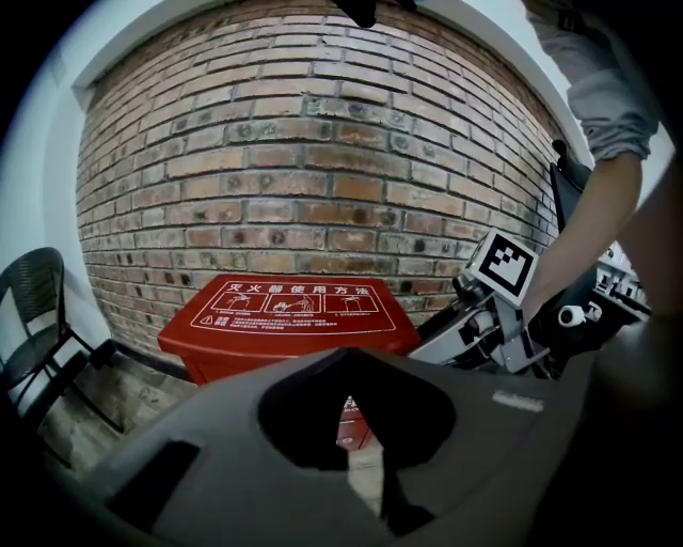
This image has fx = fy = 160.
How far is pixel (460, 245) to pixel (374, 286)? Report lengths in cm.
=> Around 31.7 cm, point to point.
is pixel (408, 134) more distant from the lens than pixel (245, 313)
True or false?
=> True
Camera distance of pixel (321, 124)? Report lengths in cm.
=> Its depth is about 27.2 cm.
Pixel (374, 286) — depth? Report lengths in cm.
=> The camera is 31.8 cm from pixel (374, 286).
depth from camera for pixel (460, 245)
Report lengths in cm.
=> About 41.2 cm from the camera.
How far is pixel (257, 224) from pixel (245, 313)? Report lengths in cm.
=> Roughly 21.3 cm.
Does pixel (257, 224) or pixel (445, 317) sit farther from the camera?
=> Looks like pixel (257, 224).
